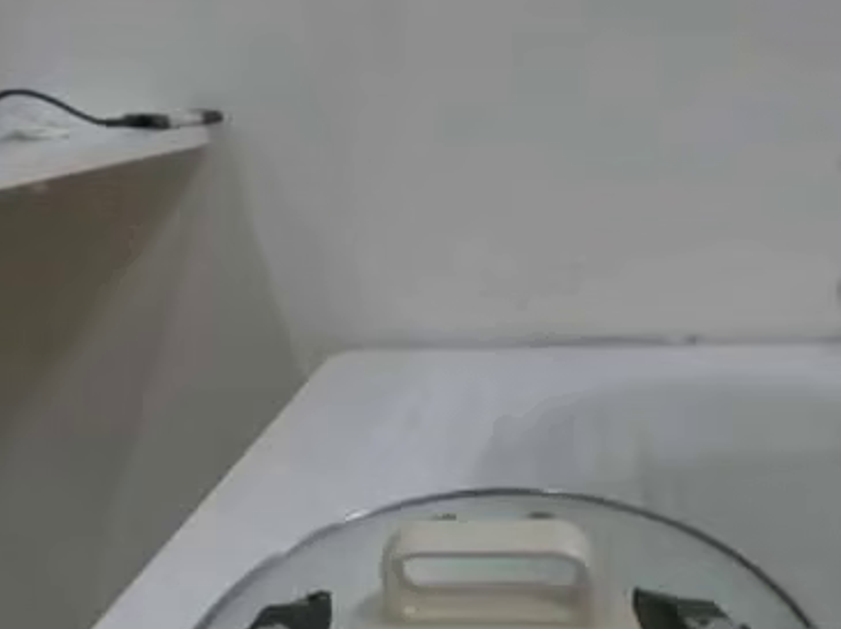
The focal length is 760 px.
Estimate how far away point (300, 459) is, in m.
0.525
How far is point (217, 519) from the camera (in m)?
0.463
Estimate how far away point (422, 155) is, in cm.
65.0
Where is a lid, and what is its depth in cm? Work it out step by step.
Position in the image: (630, 549)
Opposite edges: (240, 581), (770, 581)
Size in pixels = 770 - 240 = 530 px
True size ≈ 26.7 cm
Distance = focal length * true size / size in pixels = 760 * 26.7 / 530 = 38.3 cm
